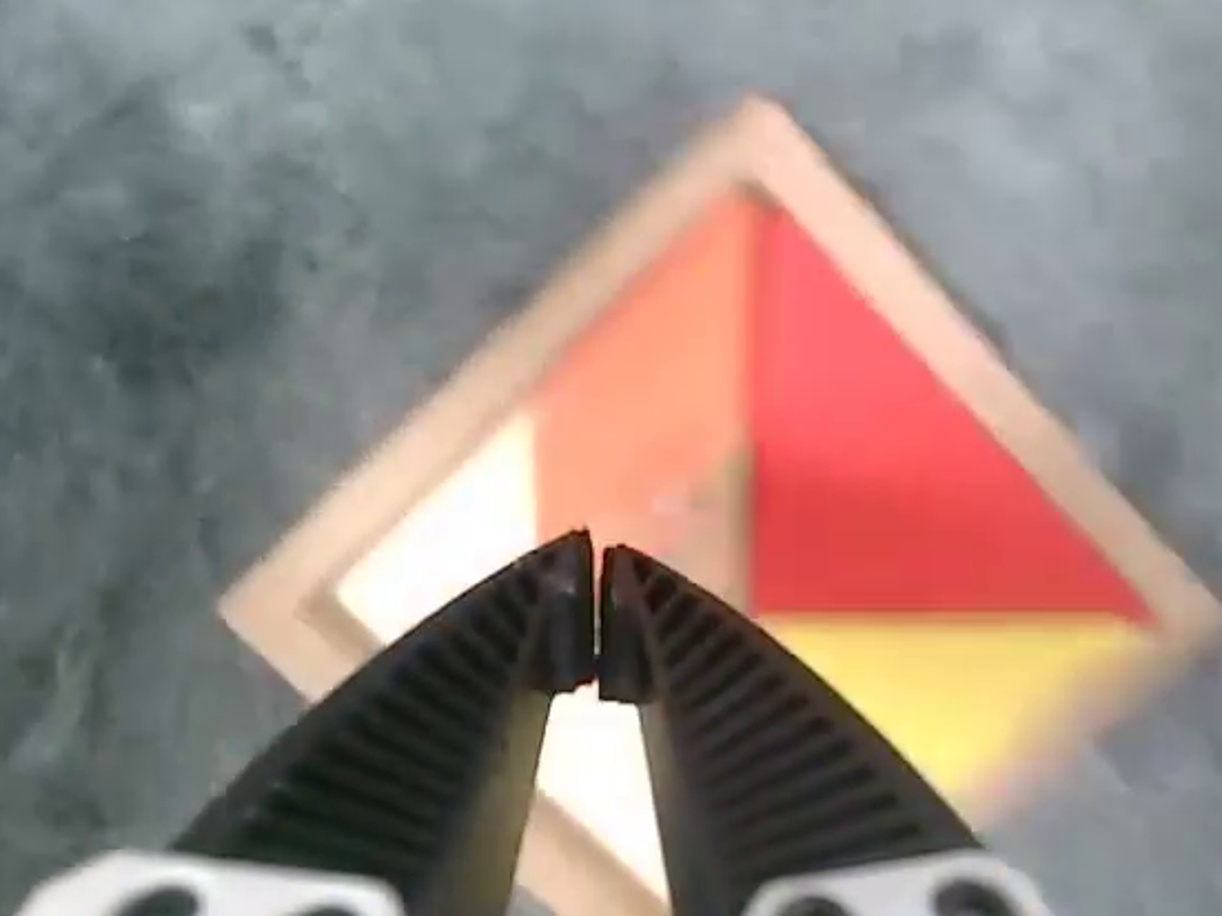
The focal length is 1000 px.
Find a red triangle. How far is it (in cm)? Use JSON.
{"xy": [897, 506], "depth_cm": 16.4}
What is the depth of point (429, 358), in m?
0.167
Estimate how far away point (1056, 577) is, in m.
0.166
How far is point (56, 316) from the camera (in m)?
0.164
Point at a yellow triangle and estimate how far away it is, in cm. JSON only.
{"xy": [965, 693], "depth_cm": 17.5}
